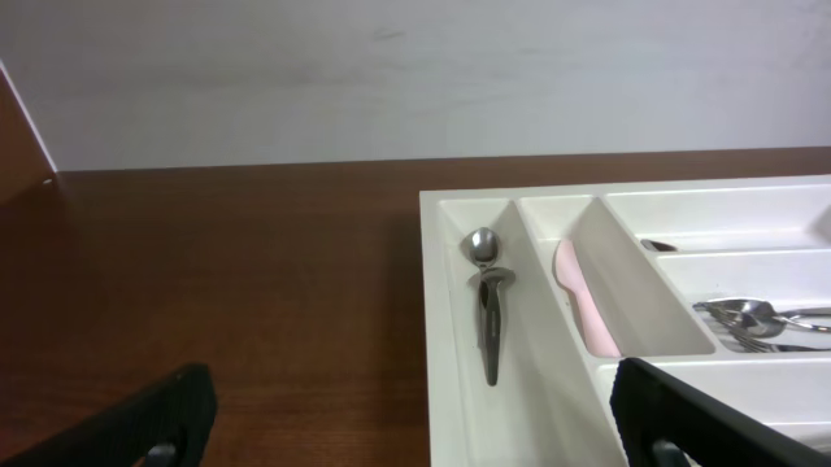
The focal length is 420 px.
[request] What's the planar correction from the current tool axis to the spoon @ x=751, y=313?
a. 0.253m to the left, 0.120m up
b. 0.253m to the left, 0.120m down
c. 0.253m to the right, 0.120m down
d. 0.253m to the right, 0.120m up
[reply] c
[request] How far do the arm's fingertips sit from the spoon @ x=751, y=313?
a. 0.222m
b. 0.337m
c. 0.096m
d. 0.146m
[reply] b
